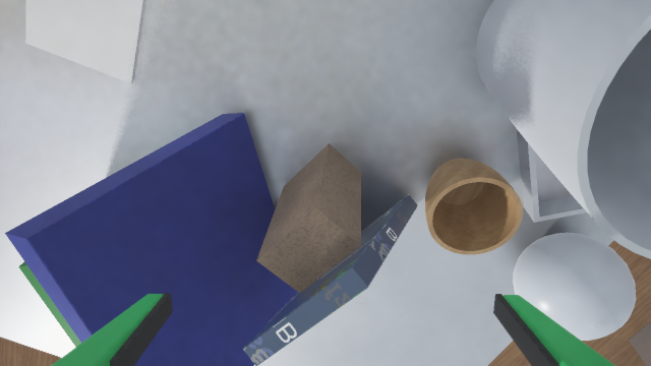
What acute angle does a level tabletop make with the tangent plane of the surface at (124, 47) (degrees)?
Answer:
0 degrees
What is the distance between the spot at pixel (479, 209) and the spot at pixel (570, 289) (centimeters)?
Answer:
6.7 cm
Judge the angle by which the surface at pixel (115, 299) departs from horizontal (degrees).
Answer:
66 degrees
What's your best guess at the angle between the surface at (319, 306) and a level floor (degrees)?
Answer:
23 degrees
